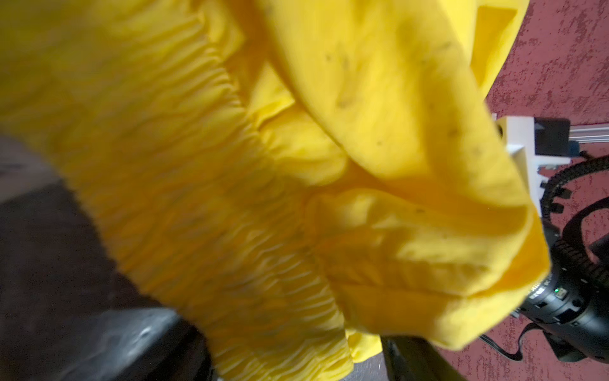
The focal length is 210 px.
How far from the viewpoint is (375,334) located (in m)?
0.072

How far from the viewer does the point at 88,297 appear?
0.067 meters

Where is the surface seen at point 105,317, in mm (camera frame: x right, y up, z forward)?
(-65, -39, 70)

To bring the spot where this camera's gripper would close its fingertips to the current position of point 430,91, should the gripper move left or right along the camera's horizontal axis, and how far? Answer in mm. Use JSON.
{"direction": "right", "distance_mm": 36}

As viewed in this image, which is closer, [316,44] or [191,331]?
[316,44]

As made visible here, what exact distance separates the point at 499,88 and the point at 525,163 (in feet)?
1.514

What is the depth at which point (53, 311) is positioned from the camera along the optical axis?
0.201 feet

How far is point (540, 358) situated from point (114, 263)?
0.829 metres

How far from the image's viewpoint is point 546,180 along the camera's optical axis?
0.186 meters

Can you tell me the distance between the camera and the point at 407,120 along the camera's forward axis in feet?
0.204

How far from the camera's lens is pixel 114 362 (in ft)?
0.238

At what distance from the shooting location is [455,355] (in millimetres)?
582

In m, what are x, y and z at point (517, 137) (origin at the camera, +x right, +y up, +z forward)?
(0.183, 0.041, 0.182)

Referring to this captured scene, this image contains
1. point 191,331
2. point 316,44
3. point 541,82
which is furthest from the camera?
point 541,82

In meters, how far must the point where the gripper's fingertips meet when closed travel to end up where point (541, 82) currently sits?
0.680

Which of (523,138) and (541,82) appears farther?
(541,82)

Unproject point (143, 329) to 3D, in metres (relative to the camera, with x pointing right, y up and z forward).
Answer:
(-0.059, -0.048, 0.078)

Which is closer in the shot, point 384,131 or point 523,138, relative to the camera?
point 384,131

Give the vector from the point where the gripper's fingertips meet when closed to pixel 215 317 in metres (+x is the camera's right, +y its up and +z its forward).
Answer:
(-0.026, 0.014, -0.029)

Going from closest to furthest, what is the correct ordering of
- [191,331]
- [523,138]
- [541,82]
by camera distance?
[191,331] < [523,138] < [541,82]

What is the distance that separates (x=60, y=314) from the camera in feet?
0.204

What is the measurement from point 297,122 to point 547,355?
809mm

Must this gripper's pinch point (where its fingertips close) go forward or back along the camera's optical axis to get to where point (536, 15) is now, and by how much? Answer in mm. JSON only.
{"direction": "forward", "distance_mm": 253}

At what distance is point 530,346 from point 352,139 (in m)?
0.787

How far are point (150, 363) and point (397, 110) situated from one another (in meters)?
0.120

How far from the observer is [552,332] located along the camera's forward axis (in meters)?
0.185
